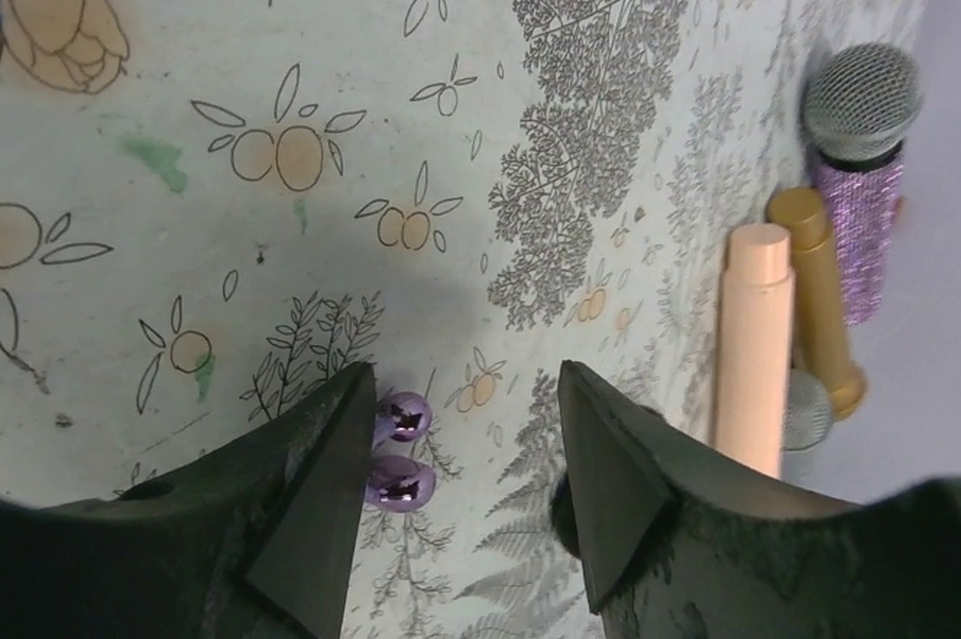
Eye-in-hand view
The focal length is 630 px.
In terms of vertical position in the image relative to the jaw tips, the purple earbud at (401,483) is further down.
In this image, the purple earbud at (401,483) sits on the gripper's left.
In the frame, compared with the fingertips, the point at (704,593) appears lower.
